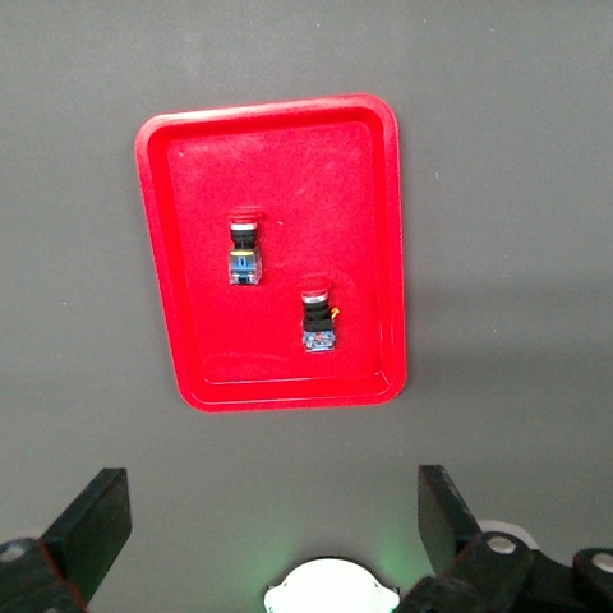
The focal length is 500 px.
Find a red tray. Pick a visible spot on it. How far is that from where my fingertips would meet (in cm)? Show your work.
Where the fingertips would meet: pixel (275, 499), depth ≈ 16.4 cm
Red tray: pixel (312, 162), depth ≈ 51.8 cm
Ahead = object depth - fingertip depth = 51.8 - 16.4 = 35.4 cm
Right of the fingertips ≈ 1.6 cm
Down from the fingertips ≈ -21.8 cm
Straight-line distance = √(ahead² + right² + down²) = √(35.4² + 1.6² + (-21.8)²) = 41.6 cm
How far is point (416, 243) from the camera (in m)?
0.54
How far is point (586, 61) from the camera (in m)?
0.47
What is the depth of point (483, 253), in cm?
53.7
